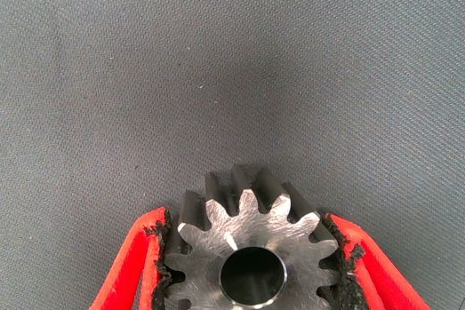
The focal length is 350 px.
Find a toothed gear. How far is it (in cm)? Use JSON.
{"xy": [235, 293], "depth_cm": 7.9}
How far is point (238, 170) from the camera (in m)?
0.095
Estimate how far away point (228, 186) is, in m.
0.099
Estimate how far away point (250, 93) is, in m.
0.097
